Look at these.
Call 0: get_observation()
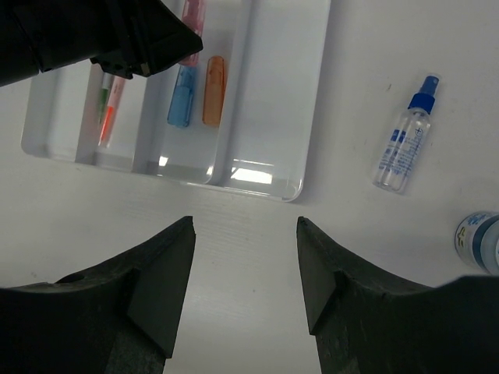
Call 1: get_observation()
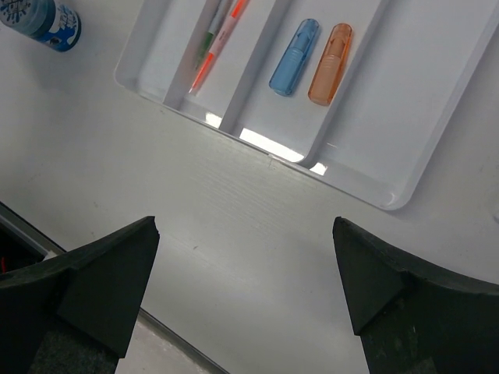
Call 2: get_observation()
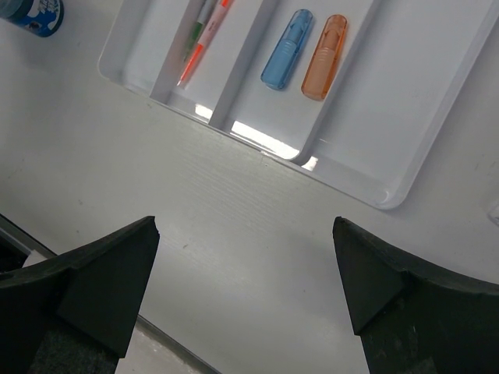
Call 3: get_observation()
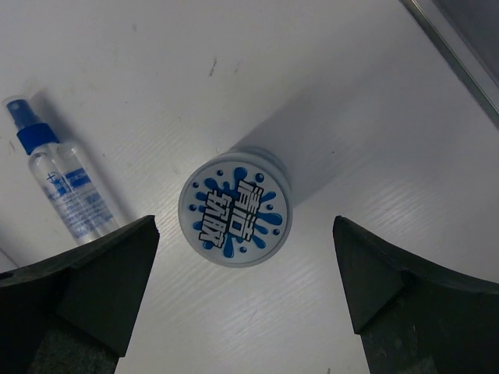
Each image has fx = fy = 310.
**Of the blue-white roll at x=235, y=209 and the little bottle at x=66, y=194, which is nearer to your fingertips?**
Should be the blue-white roll.

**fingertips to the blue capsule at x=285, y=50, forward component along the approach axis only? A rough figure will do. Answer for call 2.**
9 inches in the pointing direction.

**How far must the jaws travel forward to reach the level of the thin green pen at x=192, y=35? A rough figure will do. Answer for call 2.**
11 inches.

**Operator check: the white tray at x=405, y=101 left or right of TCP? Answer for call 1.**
For the white tray at x=405, y=101, it's right.

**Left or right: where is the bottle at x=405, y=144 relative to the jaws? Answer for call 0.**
Right, no doubt.

